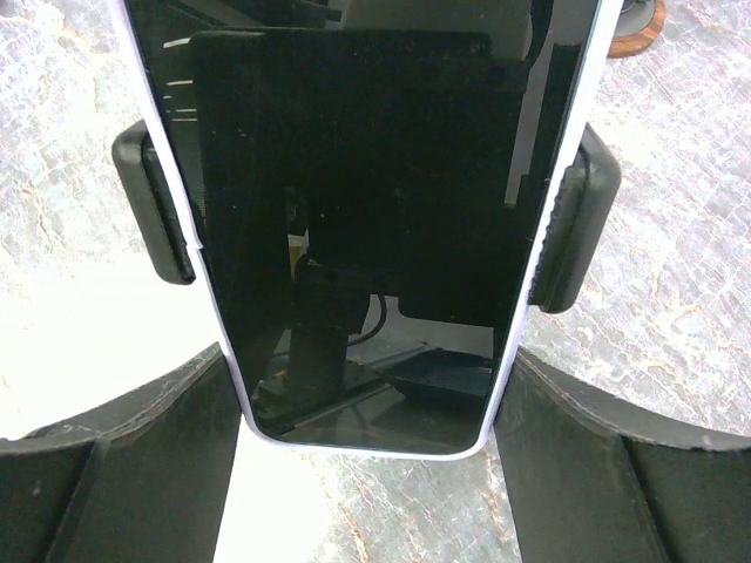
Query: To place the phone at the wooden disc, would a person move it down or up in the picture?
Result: up
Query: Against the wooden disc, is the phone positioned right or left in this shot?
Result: left
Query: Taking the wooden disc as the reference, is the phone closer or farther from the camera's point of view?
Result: closer
